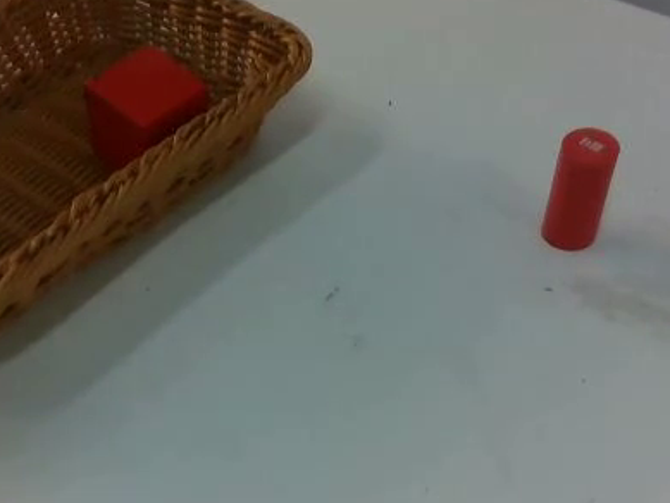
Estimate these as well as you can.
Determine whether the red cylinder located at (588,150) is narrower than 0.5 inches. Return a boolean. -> false
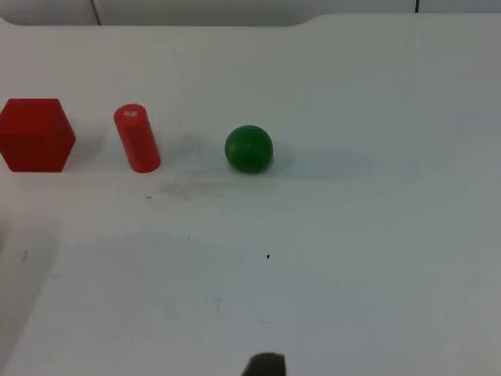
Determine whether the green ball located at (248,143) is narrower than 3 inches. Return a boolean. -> true
